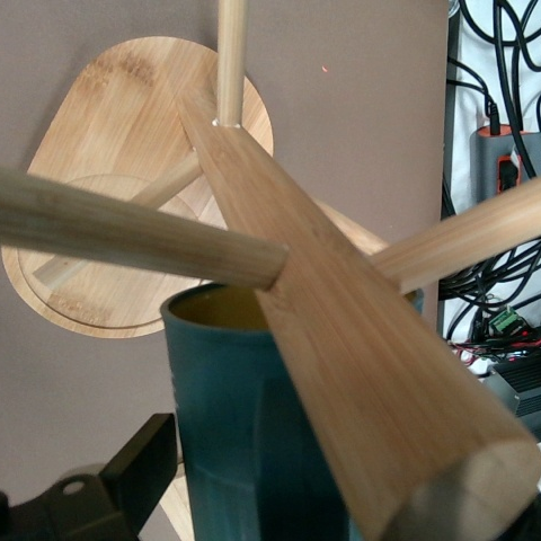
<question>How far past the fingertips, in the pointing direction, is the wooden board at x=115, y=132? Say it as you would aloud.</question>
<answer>one hundred thirteen millimetres</answer>
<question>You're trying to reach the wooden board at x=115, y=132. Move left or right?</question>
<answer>left</answer>
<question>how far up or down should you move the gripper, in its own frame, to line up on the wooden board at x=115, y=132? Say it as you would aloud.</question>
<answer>one hundred forty millimetres up</answer>
